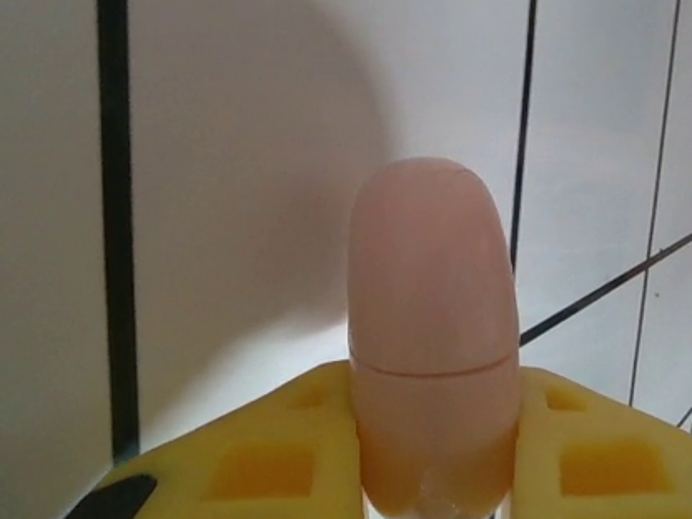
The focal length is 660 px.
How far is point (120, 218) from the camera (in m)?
0.084
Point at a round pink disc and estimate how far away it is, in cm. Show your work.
Pixel: (430, 295)
Endpoints: (350, 347), (518, 342)
Span in pixels = sqrt((518 - 350)^2 + (347 - 342)^2) = 168 px
Real span: about 2.0 cm
Distance = focal length * real span / span in pixels = 660 * 2.0 / 168 = 7.9 cm
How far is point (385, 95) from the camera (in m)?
0.119
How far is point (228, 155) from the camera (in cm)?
9.5
